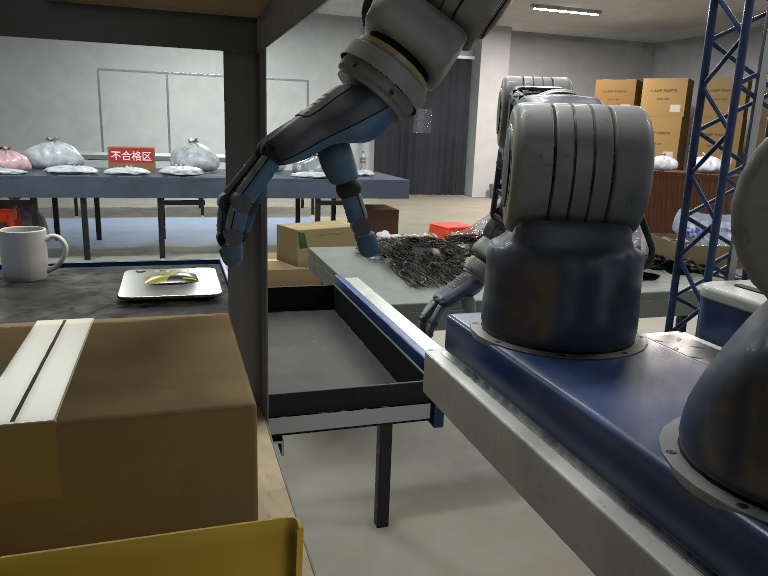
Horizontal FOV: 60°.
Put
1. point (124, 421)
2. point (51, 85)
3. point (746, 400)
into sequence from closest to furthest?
point (746, 400), point (124, 421), point (51, 85)

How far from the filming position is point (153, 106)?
37.197ft

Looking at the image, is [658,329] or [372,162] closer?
[658,329]

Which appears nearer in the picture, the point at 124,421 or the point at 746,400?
the point at 746,400

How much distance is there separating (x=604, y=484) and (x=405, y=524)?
1.868m

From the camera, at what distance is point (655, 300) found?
7.342 ft

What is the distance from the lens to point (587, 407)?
0.455m

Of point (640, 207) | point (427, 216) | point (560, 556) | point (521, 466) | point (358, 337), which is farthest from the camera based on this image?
point (427, 216)

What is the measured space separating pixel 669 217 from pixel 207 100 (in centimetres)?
774.9

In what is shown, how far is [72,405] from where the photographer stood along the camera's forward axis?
410 millimetres

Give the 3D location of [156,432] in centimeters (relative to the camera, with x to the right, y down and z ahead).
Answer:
(-13.9, 8.8, 40.7)

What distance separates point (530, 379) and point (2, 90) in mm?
12291

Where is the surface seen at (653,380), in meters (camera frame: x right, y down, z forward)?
(0.207, 0.071, 0.510)

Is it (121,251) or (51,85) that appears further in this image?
(51,85)

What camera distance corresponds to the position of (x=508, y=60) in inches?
497.23

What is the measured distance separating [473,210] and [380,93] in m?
10.664

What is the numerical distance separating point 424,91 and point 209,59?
1199.8 cm

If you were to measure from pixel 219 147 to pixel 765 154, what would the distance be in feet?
39.881

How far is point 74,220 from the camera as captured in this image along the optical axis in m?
8.362

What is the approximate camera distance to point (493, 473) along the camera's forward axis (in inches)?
99.54

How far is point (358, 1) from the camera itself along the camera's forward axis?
34.546 feet

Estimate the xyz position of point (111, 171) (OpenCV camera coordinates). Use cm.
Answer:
(-245.5, -105.0, 599.1)

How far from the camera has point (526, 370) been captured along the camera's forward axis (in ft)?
1.728
